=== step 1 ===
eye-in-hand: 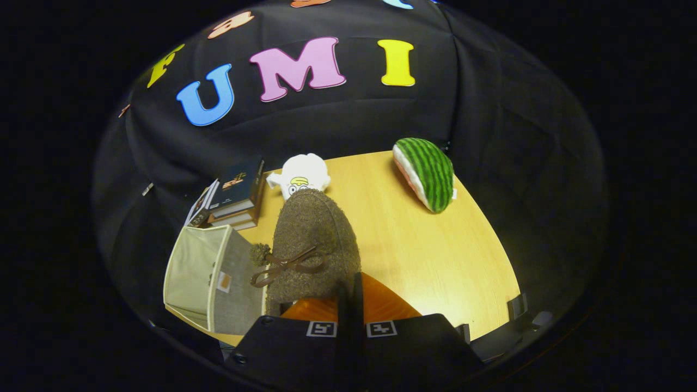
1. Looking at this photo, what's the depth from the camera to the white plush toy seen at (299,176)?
50.1 cm from the camera.
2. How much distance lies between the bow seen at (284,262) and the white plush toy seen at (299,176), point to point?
About 41.7 cm, straight-line.
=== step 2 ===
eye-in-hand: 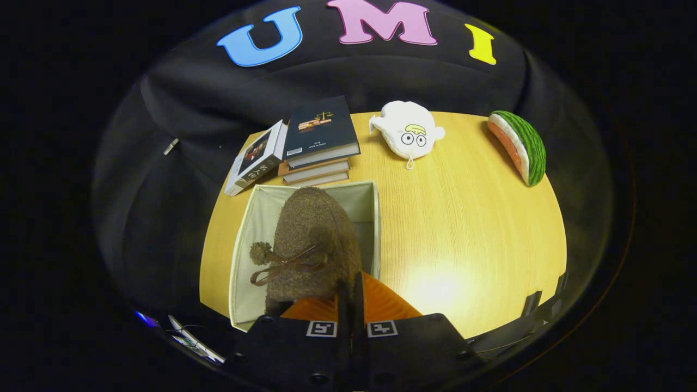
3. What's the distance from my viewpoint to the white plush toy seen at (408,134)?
It's 37.9 cm away.
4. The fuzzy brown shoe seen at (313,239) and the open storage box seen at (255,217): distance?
My estimate is 17.1 cm.
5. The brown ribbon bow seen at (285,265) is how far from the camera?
12.3 cm, roughly.
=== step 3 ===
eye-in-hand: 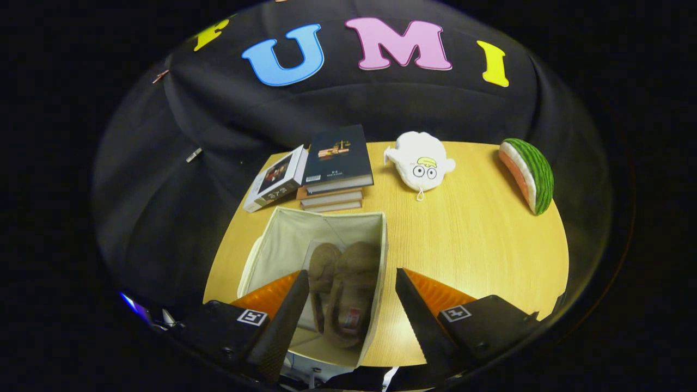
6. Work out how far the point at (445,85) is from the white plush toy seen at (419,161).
They're about 44.8 cm apart.
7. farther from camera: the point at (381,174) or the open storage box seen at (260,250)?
Farther: the point at (381,174)
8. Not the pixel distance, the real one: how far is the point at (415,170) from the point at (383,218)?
The distance is about 24.3 cm.
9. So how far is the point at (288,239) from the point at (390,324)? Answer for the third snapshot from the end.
10.7 cm
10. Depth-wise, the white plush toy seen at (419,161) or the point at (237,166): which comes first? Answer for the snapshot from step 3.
I'd say the white plush toy seen at (419,161).
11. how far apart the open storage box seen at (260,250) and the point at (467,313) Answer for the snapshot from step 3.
Best guess: 29.3 cm.
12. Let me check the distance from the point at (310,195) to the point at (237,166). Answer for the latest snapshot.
The distance is about 65.6 cm.
